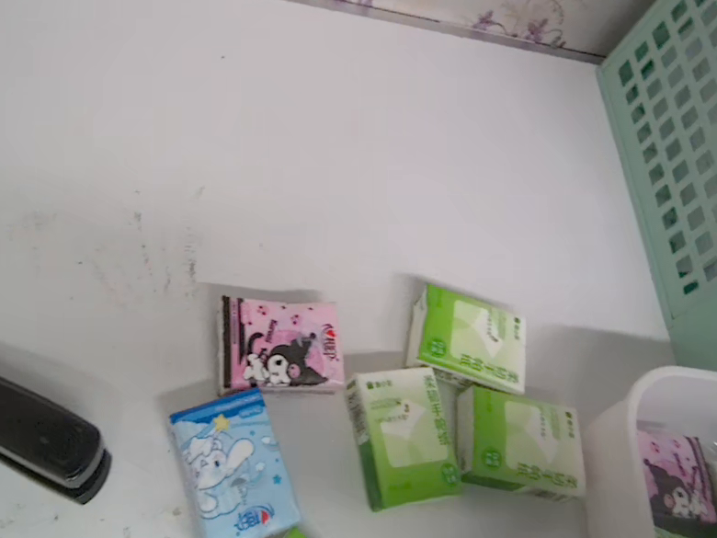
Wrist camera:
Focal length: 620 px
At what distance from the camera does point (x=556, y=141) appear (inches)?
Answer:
22.6 inches
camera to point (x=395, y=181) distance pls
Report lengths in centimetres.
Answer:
48.9 centimetres
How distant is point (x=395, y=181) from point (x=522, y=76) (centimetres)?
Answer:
19.4 centimetres
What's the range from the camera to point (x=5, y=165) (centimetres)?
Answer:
38.4 centimetres
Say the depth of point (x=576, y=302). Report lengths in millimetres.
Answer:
496 millimetres
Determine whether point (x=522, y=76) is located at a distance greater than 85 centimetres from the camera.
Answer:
no
